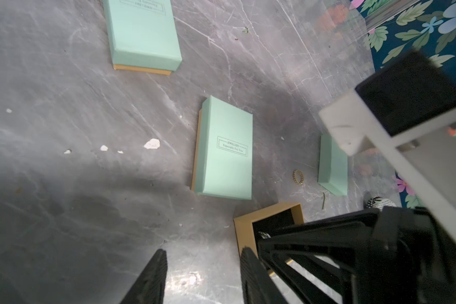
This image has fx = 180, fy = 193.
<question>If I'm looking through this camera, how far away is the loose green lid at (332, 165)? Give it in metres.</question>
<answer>approximately 0.262m</answer>
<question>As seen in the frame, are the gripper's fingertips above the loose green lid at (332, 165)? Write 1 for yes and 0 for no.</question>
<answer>0</answer>
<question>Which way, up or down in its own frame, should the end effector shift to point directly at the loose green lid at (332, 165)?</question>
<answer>down</answer>
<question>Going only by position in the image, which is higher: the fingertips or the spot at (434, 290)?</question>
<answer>the fingertips</answer>
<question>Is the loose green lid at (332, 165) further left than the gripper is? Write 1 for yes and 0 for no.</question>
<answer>0</answer>
